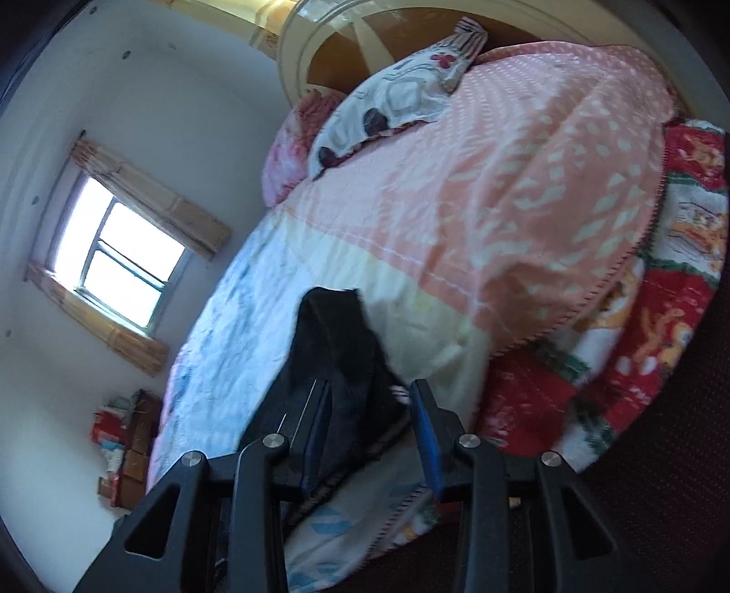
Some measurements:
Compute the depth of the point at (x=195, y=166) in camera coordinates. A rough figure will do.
Close to 179 cm.
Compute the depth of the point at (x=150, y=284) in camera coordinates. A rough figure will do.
Close to 202 cm.
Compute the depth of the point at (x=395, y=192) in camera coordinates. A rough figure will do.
Close to 28 cm.
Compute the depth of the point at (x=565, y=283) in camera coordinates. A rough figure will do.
Close to 11 cm.
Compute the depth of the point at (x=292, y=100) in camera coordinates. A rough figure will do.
Close to 121 cm.
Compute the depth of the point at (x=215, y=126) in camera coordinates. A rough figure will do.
Close to 172 cm.
